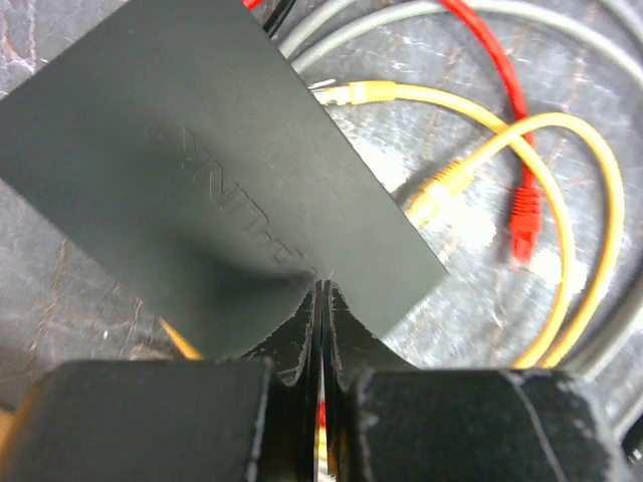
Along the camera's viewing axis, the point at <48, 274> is 17.5 cm out.
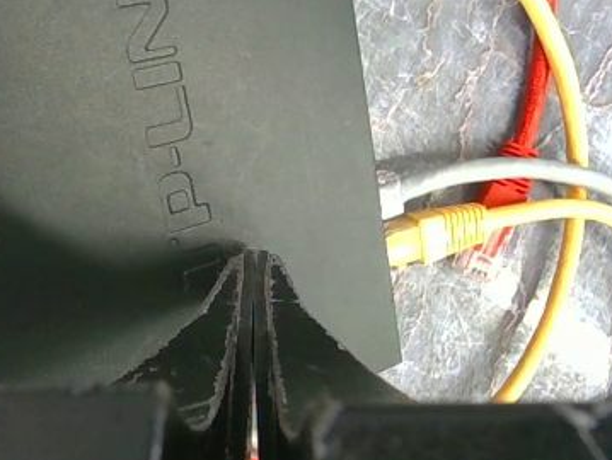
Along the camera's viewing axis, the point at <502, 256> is 22.1 cm out.
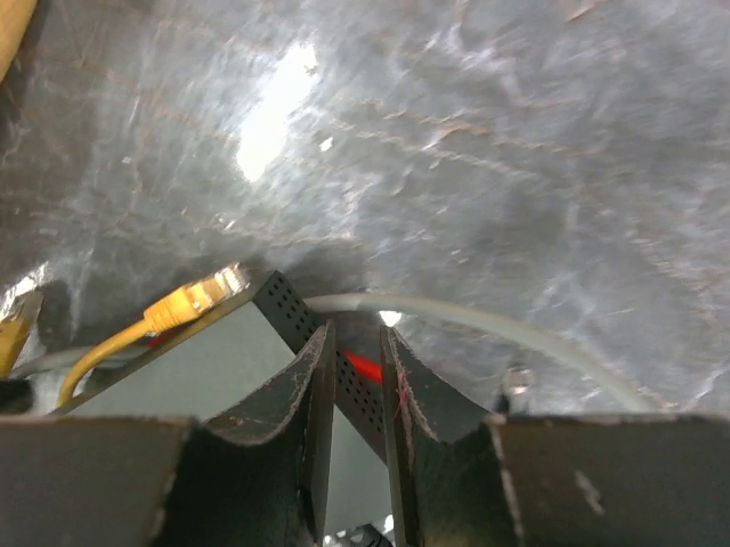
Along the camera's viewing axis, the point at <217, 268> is 18.6 cm out.
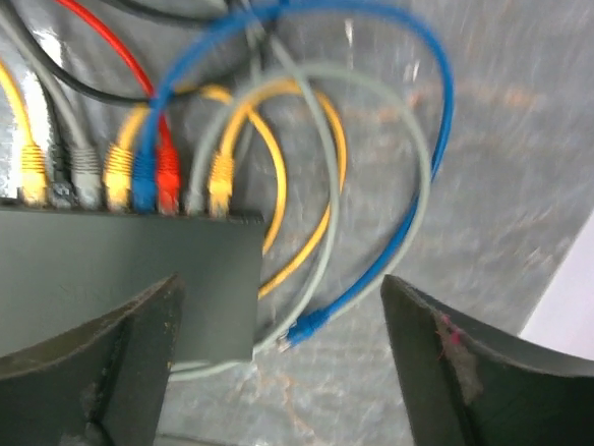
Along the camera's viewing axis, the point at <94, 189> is 22.0 cm out.
